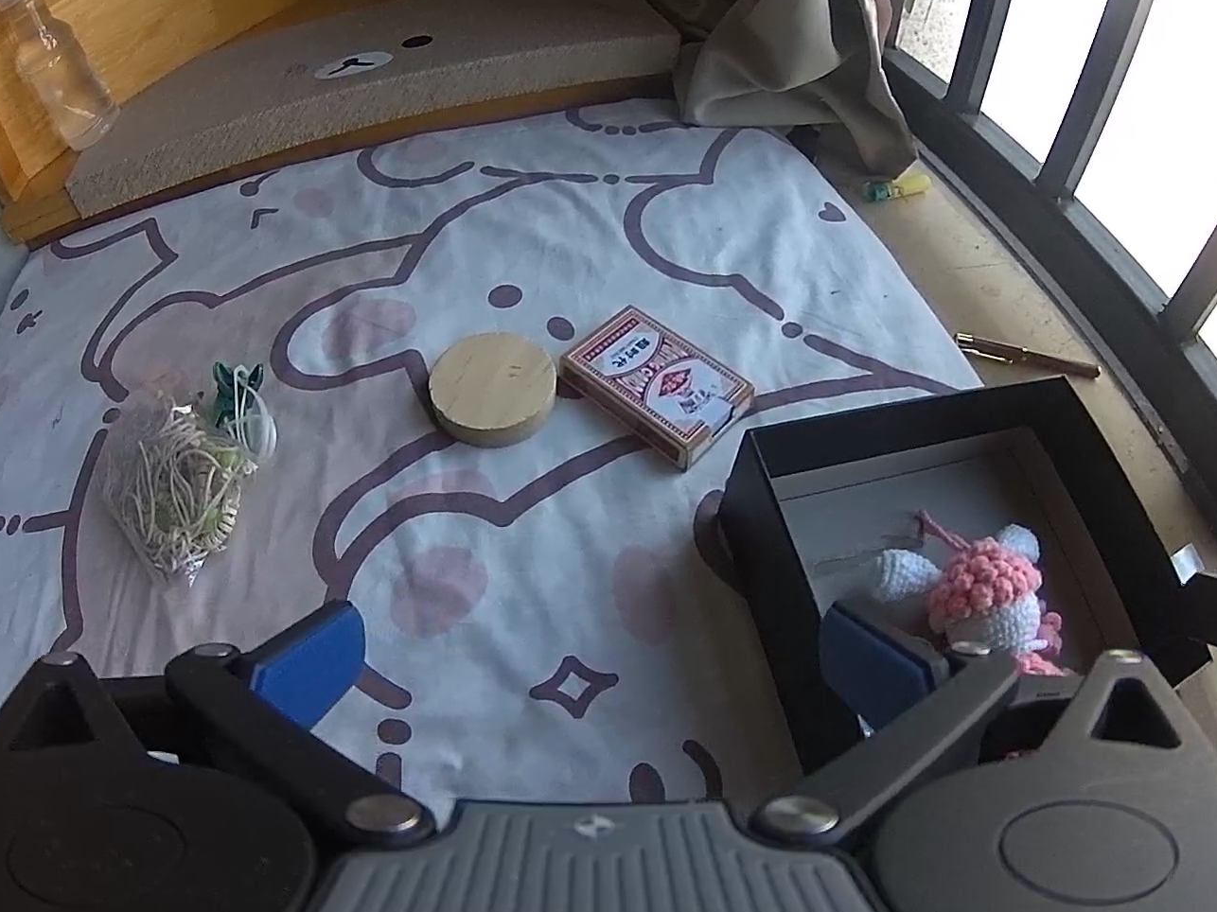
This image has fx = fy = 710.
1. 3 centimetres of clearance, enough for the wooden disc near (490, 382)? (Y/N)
N
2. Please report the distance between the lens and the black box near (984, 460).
0.35 metres
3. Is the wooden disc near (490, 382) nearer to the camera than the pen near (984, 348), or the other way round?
the wooden disc
